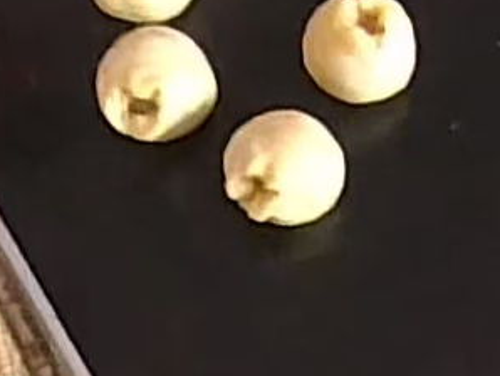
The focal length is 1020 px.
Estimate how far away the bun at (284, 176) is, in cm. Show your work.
Edges: (222, 168), (346, 168)
Physical size: about 8.2 cm
Apparent size = 346 - 222 = 124 px
Depth = focal length * physical size / apparent size = 1020 * 8.2 / 124 = 67.5 cm
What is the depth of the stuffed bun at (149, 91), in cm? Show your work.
Edges: (95, 84), (217, 84)
Physical size: about 8.4 cm
Apparent size = 217 - 95 = 122 px
Depth = focal length * physical size / apparent size = 1020 * 8.4 / 122 = 70.2 cm
